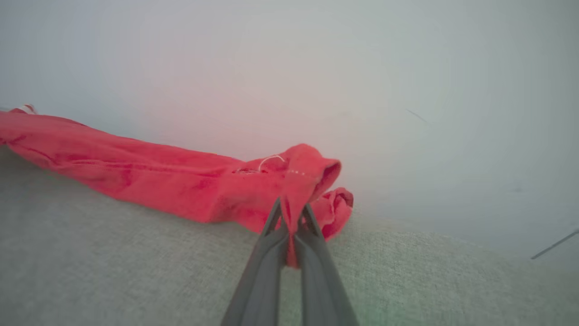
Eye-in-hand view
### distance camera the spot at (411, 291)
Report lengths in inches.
5.6 in.

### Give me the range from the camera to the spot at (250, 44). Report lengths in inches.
9.4 in.

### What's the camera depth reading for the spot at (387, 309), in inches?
5.2 in.

